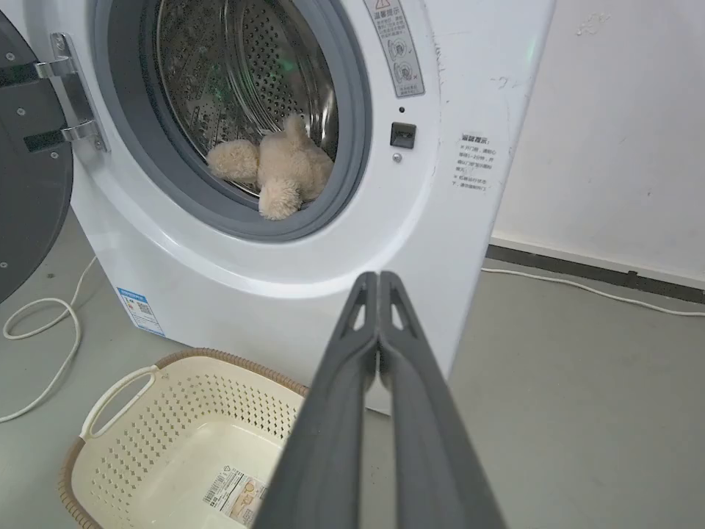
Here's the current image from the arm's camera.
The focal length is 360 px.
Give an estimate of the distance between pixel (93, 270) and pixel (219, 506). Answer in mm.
roughly 702 mm
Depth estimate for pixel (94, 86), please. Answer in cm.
roughly 43.0 cm
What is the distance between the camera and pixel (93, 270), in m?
roughly 0.921 m
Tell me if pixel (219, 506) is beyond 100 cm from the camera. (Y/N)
N
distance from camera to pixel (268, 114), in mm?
roughly 552 mm
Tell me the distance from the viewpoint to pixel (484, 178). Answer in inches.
roughly 11.8 in
